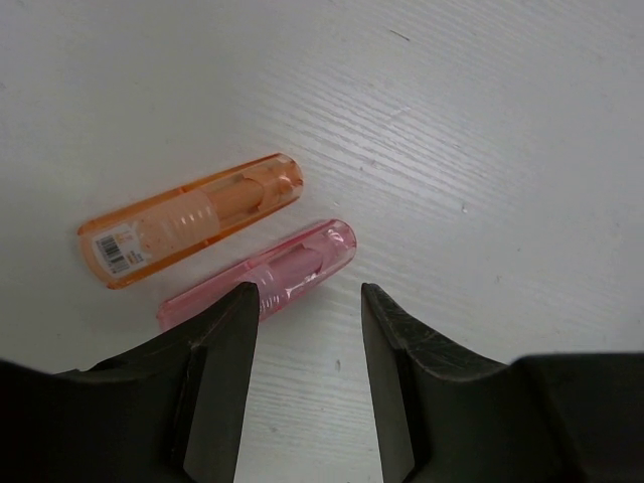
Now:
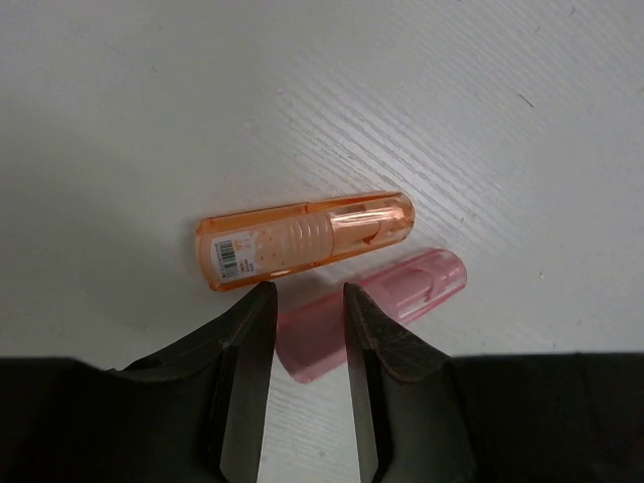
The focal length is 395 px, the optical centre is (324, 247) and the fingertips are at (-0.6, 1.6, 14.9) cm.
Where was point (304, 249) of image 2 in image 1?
[189, 228]
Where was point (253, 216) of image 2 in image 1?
[131, 208]
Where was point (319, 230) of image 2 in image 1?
[199, 208]
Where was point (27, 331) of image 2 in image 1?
out of view
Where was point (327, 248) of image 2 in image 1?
[214, 223]
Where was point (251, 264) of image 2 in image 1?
[138, 254]
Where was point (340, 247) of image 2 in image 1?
[228, 219]
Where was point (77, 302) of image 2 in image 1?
out of view
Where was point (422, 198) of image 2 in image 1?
[312, 156]
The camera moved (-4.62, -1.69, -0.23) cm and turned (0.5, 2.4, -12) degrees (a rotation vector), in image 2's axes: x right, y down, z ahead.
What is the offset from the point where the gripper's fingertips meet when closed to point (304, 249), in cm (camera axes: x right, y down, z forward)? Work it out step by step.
Same point in image 1: (189, 228)
Lens distortion: small
Without the rotation = (189, 228) rotated by (-0.5, -2.4, 12) degrees = (177, 201)
Shift in x = 177 - 304 = -127 px
Pixels from centre = 177 - 324 = -147 px
Depth = (focal length · move right - pixels from centre · move ahead) / shift = (395 · (-4.62) - (-147) · (-0.23)) / (-127) = (-1824.9 - 33.81) / (-127) = -1858.71 / (-127) = 14.6 cm
Right of the camera = (x - centre x) · depth / focal length = (304 - 324) · 14.6 / 395 = -0.7 cm
Down from the camera = (y - centre y) · depth / focal length = (249 - 247) · 14.6 / 395 = 0.1 cm
Offset = (right, down, depth) - fingertips = (-0.7, 0.1, 14.6) - (-0.6, 1.6, 14.9) = (-0.1, -1.5, -0.3) cm
Between the fingers? maybe
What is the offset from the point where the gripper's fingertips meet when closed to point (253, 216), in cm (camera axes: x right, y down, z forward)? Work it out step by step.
Same point in image 1: (131, 208)
Lens distortion: small
Without the rotation = (131, 208) rotated by (-0.5, -2.4, 12) degrees = (123, 169)
Shift in x = 123 - 253 = -130 px
Pixels from centre = 123 - 324 = -201 px
Depth = (focal length · move right - pixels from centre · move ahead) / shift = (395 · (-4.62) - (-201) · (-0.23)) / (-130) = (-1824.9 - 46.23) / (-130) = -1871.13 / (-130) = 14.4 cm
Right of the camera = (x - centre x) · depth / focal length = (253 - 324) · 14.4 / 395 = -2.6 cm
Down from the camera = (y - centre y) · depth / focal length = (216 - 247) · 14.4 / 395 = -1.1 cm
Offset = (right, down, depth) - fingertips = (-2.6, -1.1, 14.4) - (-0.6, 1.6, 14.9) = (-2.0, -2.7, -0.5) cm
Between the fingers? no
